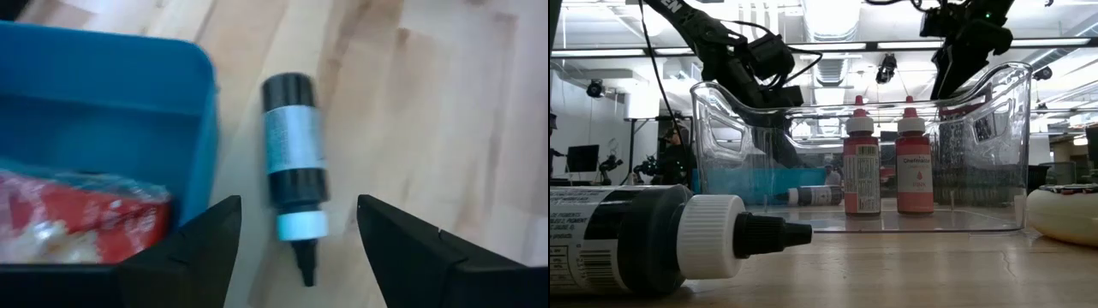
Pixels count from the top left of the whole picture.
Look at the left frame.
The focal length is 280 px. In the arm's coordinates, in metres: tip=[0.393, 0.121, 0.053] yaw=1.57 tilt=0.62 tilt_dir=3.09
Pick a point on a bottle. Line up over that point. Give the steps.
Bottle: pixel (296, 167)
Where the gripper would land: (293, 212)
Error right in the picture ≈ 0.001 m
Error up in the picture ≈ 0.022 m
Picture right, in the arm's axes = (cos(yaw), sin(yaw)) = (cos(1.57), sin(1.57)) = (0.001, 1.000)
Picture up, in the arm's axes = (-sin(yaw), cos(yaw)) = (-1.000, 0.001)
Move = error right * picture right + error up * picture up = 0.001 * (0.001, 1.000) + 0.022 * (-1.000, 0.001) = (-0.022, 0.001) m
Target = tip + move = (0.393, 0.121) + (-0.022, 0.001) = (0.371, 0.122) m
Distance to move = sqrt((-0.022)^2 + 0.001^2) = 0.022 m
Lined up to begin with (within 0.02 m)? 0.022 >= 0.02, so no
